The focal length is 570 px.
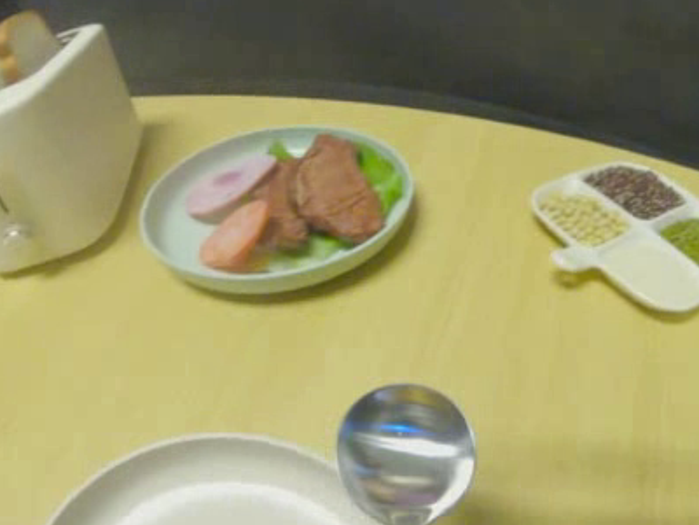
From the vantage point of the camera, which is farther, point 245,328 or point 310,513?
point 245,328

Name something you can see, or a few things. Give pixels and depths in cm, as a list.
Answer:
- white toaster (27, 147): 35.3 cm
- metal spoon (408, 457): 16.1 cm

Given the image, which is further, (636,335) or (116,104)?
(116,104)

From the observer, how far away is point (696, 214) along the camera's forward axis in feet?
1.366

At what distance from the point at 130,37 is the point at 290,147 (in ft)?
1.348

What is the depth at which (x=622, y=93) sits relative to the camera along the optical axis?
0.544 meters

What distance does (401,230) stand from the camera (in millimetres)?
435

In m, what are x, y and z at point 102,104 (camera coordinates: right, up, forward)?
(-0.213, 0.170, 0.452)

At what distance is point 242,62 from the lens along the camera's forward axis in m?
0.694

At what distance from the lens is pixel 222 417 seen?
318mm

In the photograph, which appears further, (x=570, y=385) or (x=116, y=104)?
(x=116, y=104)

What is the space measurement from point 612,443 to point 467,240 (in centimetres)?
20.1

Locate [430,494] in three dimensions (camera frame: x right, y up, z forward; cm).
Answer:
(2.3, -7.6, 15.1)

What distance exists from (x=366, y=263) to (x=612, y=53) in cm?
37.5

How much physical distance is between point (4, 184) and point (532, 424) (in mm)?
402

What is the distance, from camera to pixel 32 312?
0.406 m

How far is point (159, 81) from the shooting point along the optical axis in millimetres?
753

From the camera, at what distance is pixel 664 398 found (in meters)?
0.298
